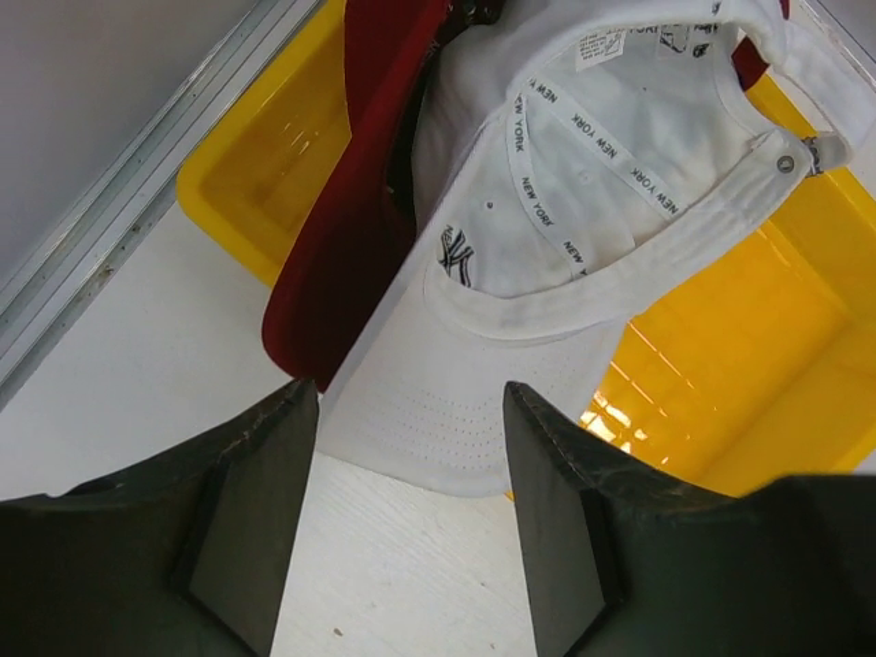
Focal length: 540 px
Which way, right or left, should a helper shove the white cap seen at (597, 158), as seen by the camera, so the gap between it and the gripper shrinks? left
In a 180-degree rotated copy of this photo, is the gripper to the left of the white cap seen at (597, 158)? no
